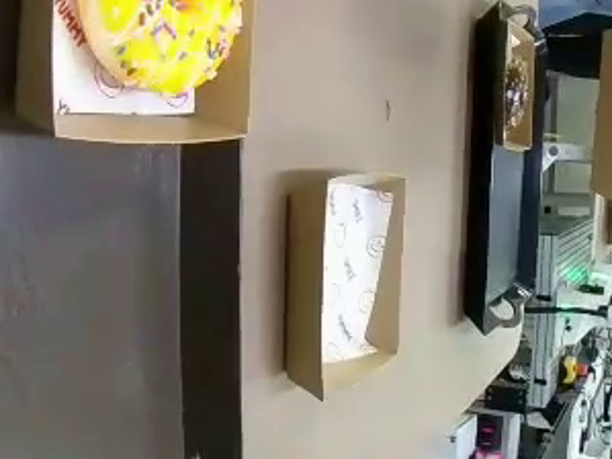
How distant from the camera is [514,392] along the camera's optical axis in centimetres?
257.4

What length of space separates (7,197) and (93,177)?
50 millimetres

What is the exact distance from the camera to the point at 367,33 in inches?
22.53

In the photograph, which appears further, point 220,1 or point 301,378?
point 301,378

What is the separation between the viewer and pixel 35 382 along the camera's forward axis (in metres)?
0.297

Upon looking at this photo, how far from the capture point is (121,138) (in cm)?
29.1

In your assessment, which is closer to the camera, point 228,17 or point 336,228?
point 228,17

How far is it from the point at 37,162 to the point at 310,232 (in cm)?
21.4

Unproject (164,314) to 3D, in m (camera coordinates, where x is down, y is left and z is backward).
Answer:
(0.043, 0.073, -0.373)

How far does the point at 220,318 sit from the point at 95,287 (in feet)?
0.255

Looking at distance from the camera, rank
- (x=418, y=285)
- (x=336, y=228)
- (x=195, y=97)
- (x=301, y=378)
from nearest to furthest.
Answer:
(x=195, y=97) → (x=301, y=378) → (x=336, y=228) → (x=418, y=285)

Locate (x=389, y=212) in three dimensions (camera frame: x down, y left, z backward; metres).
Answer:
(-0.014, -0.066, -0.589)

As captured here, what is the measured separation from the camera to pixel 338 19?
0.529 m

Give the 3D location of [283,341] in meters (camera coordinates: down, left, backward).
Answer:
(0.073, 0.016, -0.486)

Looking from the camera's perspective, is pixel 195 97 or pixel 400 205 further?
pixel 400 205

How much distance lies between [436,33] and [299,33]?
0.927 feet

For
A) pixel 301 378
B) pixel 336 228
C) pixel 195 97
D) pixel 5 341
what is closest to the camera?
pixel 5 341

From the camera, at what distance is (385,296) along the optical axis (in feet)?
1.925

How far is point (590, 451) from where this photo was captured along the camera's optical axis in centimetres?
242.6

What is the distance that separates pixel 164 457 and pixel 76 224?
138 millimetres

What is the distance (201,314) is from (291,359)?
0.394 ft

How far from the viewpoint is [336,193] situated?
535 millimetres

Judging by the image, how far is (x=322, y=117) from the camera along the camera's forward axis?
20.39 inches
